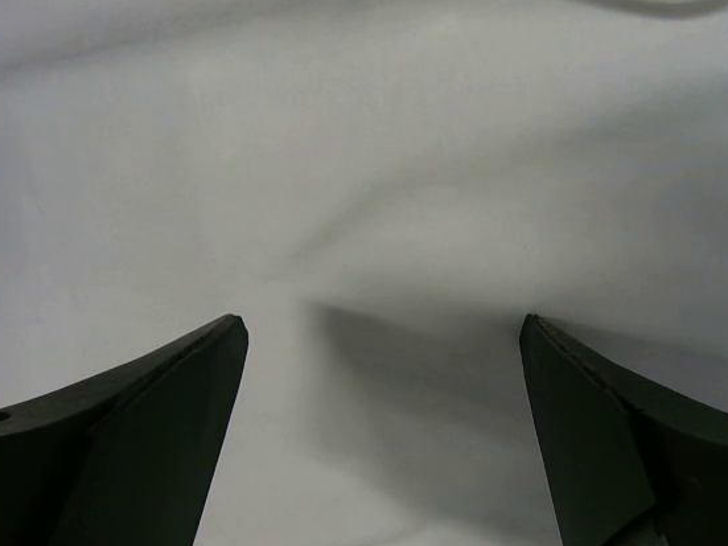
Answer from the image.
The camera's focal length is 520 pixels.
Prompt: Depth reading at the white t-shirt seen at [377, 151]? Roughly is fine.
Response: 6 inches.

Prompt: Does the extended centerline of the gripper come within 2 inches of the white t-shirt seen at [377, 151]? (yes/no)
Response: Yes.

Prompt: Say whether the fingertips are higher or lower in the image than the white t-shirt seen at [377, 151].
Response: Lower.

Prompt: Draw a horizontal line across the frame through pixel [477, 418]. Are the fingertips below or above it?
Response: Above.

